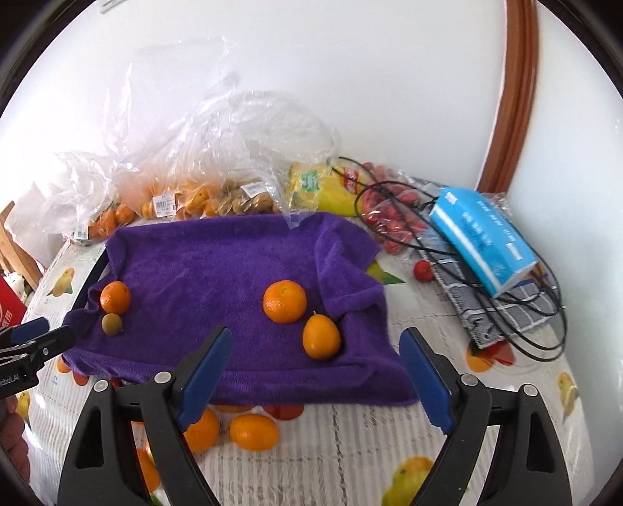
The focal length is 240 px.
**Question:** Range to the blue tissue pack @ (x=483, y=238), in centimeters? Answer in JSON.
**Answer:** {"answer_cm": 24}

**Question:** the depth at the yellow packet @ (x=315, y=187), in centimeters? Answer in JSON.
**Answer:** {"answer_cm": 33}

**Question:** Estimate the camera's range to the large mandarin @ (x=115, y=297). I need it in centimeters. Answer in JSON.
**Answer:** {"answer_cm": 20}

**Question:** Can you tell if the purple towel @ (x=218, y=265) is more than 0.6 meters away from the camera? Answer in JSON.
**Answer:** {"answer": false}

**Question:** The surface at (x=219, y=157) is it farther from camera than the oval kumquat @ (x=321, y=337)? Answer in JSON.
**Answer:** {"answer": true}

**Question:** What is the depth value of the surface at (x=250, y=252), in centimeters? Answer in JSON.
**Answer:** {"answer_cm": 29}

